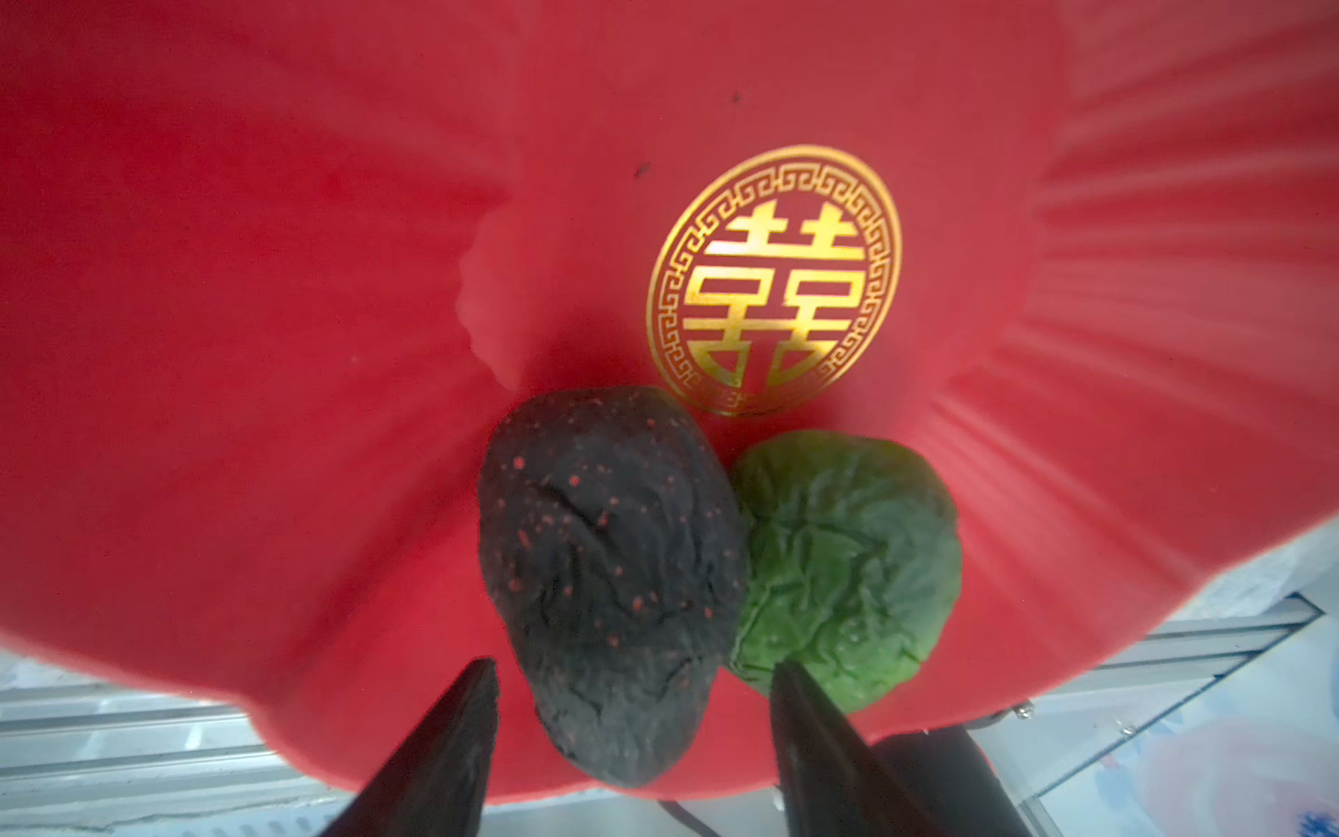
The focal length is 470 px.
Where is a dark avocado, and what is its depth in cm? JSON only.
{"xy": [615, 579], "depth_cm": 7.7}
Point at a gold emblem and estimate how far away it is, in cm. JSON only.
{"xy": [773, 280], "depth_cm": 10.5}
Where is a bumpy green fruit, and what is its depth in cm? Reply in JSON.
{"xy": [849, 566], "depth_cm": 9.3}
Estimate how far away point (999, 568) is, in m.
0.14
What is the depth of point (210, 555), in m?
0.07
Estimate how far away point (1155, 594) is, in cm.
12.2
